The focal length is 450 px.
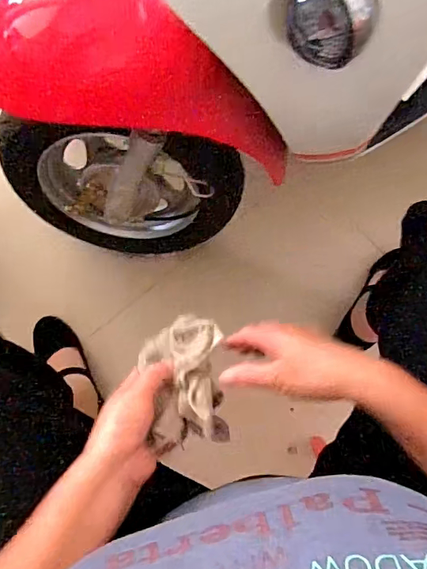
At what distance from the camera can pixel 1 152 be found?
71.4 centimetres

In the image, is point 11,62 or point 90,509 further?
point 11,62

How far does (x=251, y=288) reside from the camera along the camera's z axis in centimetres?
99.7

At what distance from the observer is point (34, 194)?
772mm

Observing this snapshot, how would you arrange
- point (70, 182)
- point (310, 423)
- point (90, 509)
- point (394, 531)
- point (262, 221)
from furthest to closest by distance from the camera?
point (262, 221)
point (310, 423)
point (70, 182)
point (90, 509)
point (394, 531)

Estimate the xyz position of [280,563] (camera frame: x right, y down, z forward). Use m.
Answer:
(0.033, 0.137, 0.222)

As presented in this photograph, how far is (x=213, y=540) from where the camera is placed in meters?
0.245

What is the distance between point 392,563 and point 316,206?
805 millimetres

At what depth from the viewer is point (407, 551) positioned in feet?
0.702

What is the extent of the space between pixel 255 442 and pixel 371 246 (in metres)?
0.458

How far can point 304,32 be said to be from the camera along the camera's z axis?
0.334 meters

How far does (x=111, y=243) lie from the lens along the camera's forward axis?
2.822 feet

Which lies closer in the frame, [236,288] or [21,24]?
[21,24]

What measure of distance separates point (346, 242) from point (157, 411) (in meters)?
0.640

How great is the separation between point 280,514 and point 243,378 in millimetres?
178

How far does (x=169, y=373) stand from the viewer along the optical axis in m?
0.447

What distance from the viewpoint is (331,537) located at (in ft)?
0.738

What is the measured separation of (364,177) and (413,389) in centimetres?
65.8

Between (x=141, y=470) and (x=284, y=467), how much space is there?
0.543m

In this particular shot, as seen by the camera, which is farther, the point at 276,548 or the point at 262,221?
the point at 262,221

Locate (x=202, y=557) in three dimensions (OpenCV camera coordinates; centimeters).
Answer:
(-0.6, 14.3, 23.6)

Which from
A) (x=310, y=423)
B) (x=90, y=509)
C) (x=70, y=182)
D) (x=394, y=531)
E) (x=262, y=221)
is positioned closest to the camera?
(x=394, y=531)

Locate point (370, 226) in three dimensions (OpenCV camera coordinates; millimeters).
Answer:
(321, -119, 926)
